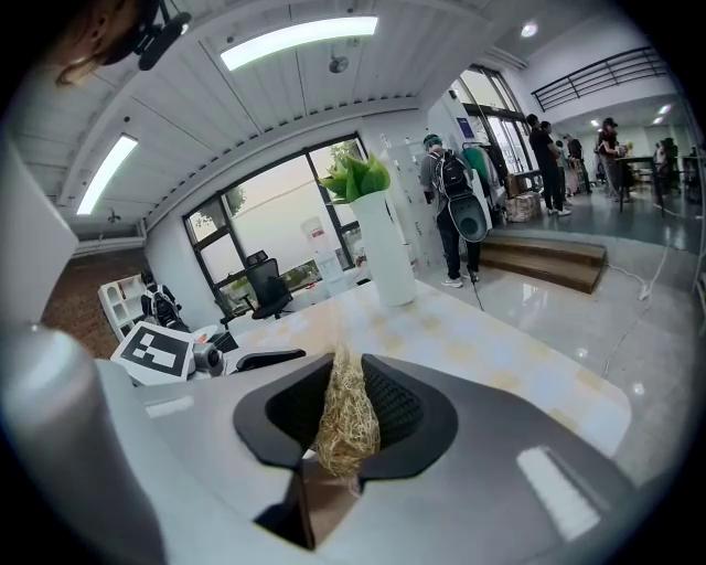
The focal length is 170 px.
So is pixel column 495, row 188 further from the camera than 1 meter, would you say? yes
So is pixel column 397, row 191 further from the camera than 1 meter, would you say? yes
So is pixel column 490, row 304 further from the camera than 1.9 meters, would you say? no
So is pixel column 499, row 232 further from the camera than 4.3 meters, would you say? no
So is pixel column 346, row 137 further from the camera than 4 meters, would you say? no
